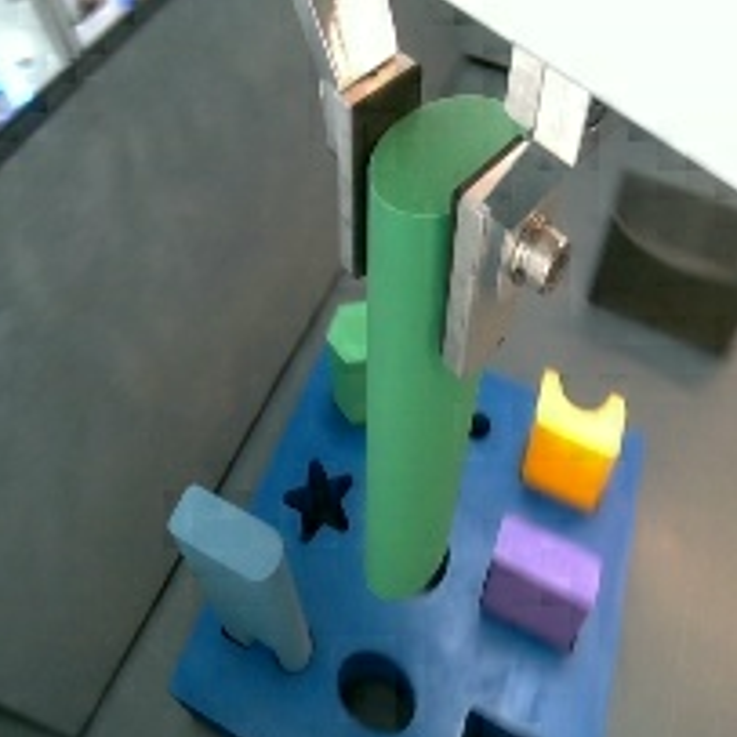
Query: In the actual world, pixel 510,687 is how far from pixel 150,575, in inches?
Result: 9.6 inches
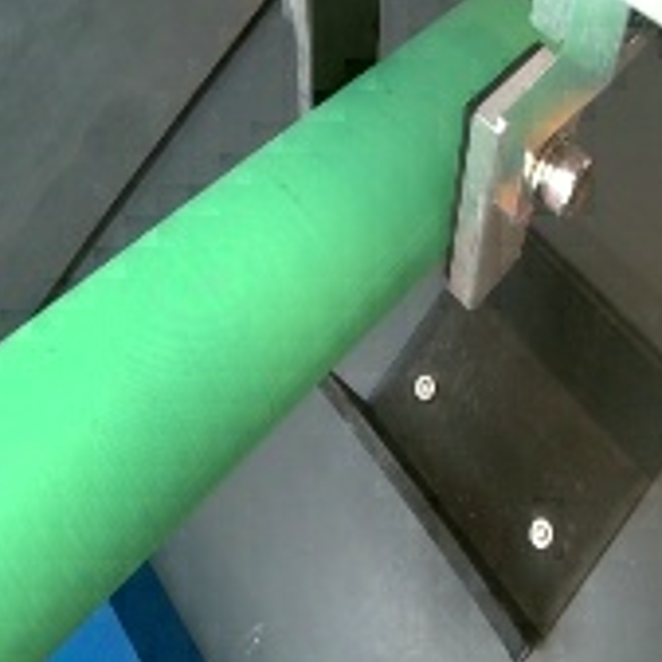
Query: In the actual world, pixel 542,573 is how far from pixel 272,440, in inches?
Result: 6.0 inches
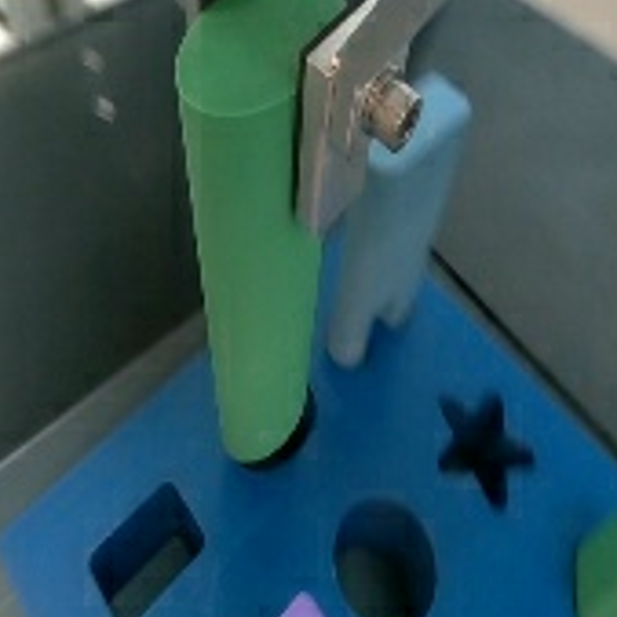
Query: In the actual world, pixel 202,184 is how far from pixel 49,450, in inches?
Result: 8.5 inches
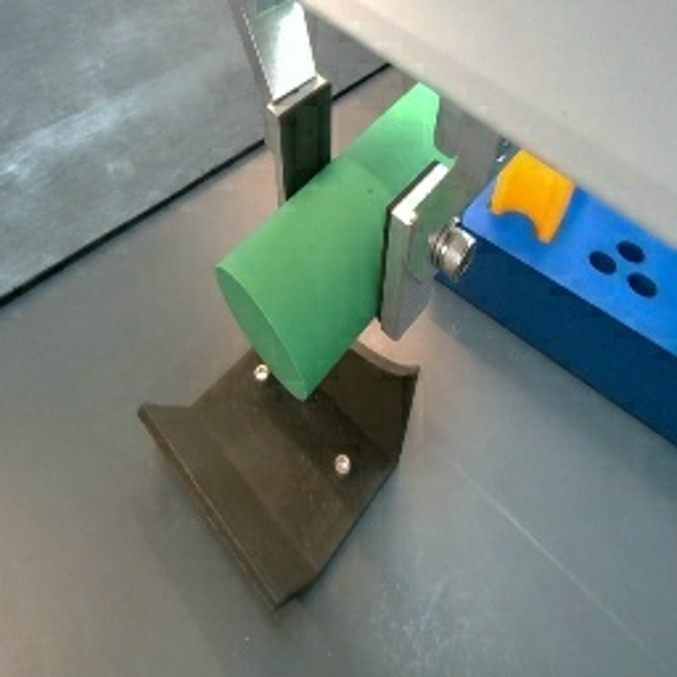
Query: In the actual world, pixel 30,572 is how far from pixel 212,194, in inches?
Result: 10.9 inches
